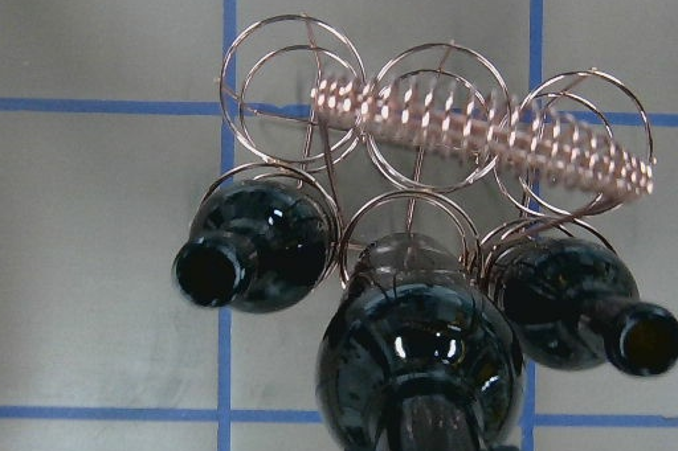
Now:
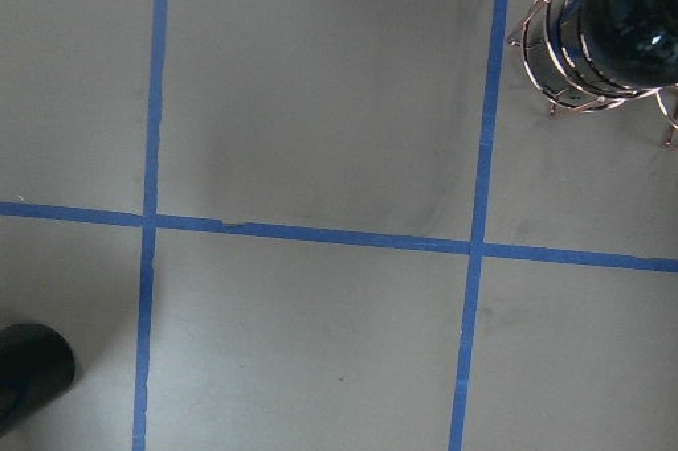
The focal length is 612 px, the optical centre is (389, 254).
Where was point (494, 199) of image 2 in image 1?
[236, 368]
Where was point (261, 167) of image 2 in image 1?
[12, 353]
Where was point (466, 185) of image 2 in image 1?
[209, 357]
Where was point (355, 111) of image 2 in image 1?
[98, 295]
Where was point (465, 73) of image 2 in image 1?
hidden
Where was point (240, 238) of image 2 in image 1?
out of view
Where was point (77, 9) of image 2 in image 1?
out of view
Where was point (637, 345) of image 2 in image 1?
out of view
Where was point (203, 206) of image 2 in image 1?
out of view
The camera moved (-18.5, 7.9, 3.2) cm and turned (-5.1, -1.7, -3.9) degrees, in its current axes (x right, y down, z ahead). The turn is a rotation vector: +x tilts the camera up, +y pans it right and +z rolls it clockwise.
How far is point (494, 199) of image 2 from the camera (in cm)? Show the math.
Match in image 1: (236, 368)
Lens distortion: small
With the camera's turn undone = (236, 368) rotated by (5.1, 1.7, 3.9) degrees = (251, 302)
Disparity in x = 251 - 494 = -243 px
Pixels from centre = 251 - 389 = -138 px
Depth = (focal length * move right - pixels from centre * move ahead) / disparity = (612 * (-18.5) - (-138) * 3.2) / (-243) = (-11322 - (-441.6)) / (-243) = -10880.4 / (-243) = 44.8 cm
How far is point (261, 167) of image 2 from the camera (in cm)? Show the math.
Match in image 1: (12, 353)
Lens distortion: small
With the camera's turn undone = (12, 353) rotated by (5.1, 1.7, 3.9) degrees = (36, 272)
Disparity in x = 36 - 261 = -225 px
Pixels from centre = 36 - 389 = -353 px
Depth = (focal length * move right - pixels from centre * move ahead) / disparity = (612 * (-18.5) - (-353) * 3.2) / (-225) = (-11322 - (-1129.6)) / (-225) = -10192.4 / (-225) = 45.3 cm
